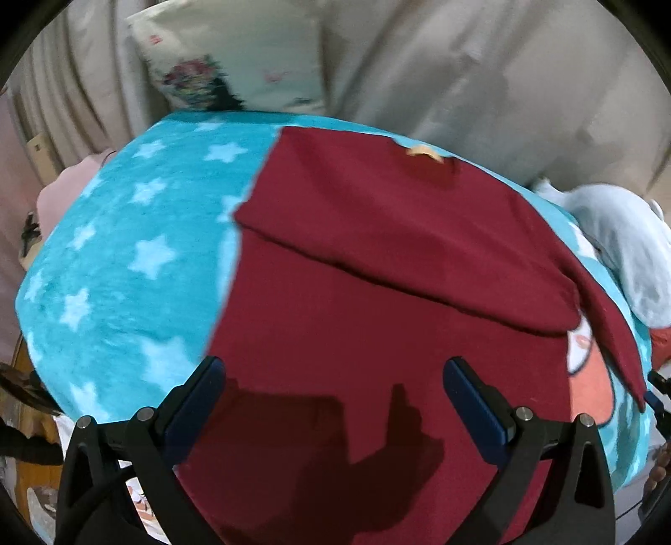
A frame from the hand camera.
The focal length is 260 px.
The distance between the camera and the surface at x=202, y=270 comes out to 8.1 inches.
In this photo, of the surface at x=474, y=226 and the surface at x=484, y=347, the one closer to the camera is the surface at x=484, y=347.
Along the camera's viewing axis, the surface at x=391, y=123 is 15.4 inches out.
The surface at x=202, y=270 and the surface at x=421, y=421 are 8.4 inches apart.
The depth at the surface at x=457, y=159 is 12.8 inches.
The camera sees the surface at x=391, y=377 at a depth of 6.7 inches.
